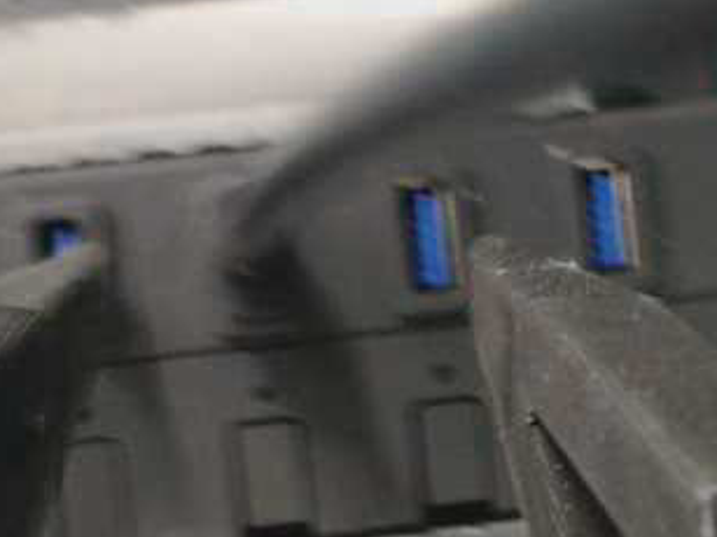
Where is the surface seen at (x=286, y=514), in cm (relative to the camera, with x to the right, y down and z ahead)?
(-0.8, 2.8, 17.1)

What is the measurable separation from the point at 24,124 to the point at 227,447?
43 millimetres

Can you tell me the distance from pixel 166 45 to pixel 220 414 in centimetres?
4.3

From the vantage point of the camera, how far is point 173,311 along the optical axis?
0.17 m

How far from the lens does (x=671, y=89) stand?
8.88 inches

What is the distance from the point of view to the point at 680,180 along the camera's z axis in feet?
0.58

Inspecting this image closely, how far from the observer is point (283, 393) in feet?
0.56

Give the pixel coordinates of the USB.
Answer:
(260, 250)

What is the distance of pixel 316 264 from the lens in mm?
172

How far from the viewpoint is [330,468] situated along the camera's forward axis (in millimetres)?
172

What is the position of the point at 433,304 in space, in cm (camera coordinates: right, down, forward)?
(0.8, 0.4, 17.2)

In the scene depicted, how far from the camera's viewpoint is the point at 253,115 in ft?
0.57

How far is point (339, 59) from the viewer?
0.574ft

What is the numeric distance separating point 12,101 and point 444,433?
2.45 inches

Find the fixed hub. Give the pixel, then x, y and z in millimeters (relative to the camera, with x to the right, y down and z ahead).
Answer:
(244, 356), at (-13, 10, 171)
